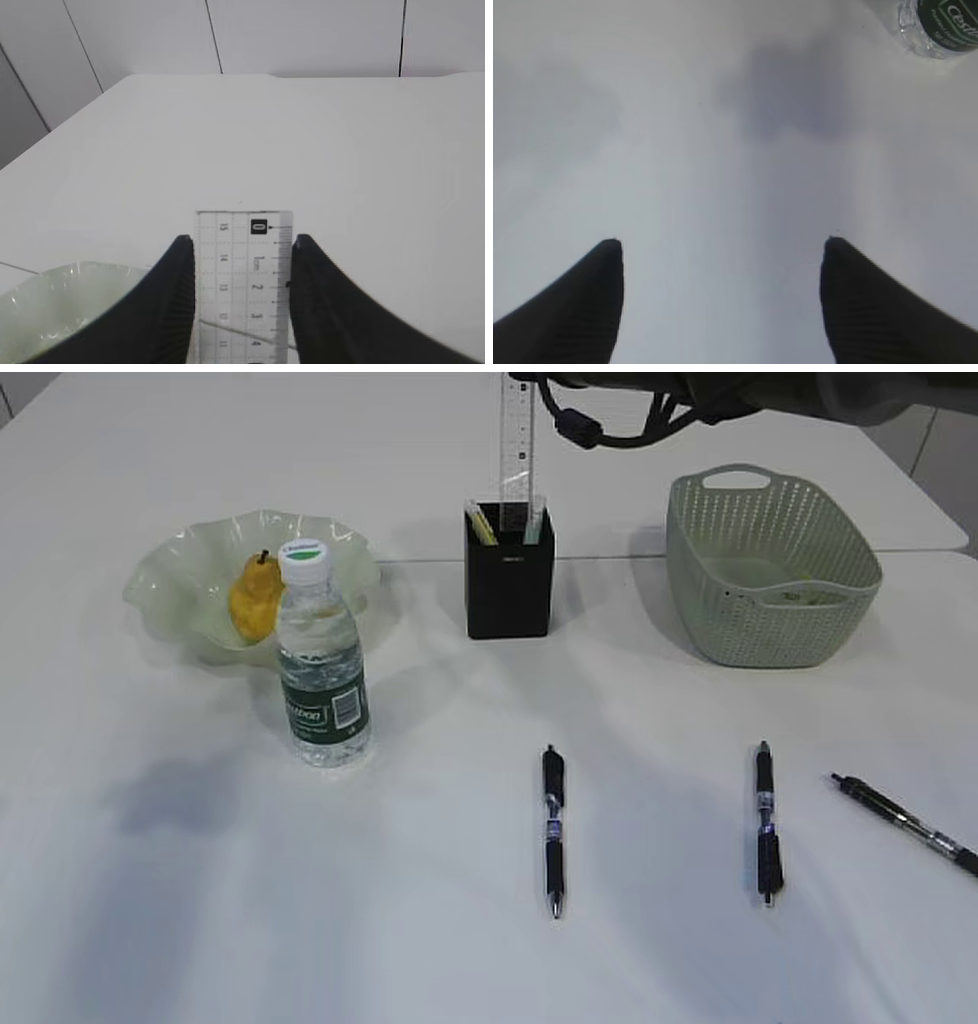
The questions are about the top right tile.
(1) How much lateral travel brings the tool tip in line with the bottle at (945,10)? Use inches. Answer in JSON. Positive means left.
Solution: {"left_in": -5.2}
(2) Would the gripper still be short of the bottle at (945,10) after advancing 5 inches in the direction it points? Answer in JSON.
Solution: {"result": true}
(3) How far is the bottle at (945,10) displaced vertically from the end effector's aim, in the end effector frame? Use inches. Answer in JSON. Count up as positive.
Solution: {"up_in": 2.6}
